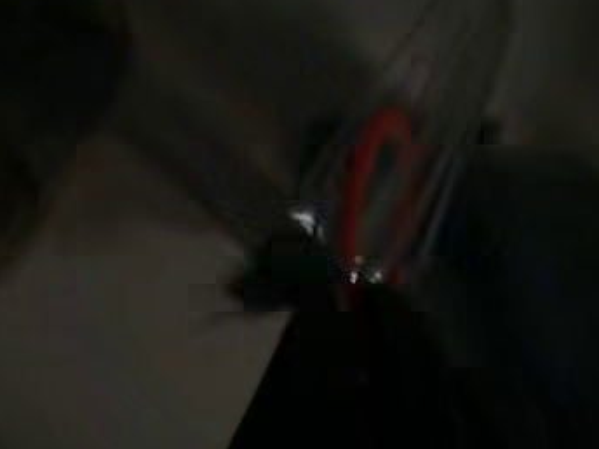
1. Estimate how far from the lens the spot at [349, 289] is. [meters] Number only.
0.107
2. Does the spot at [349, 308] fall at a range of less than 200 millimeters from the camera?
Yes.
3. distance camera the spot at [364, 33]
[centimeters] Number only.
56.1
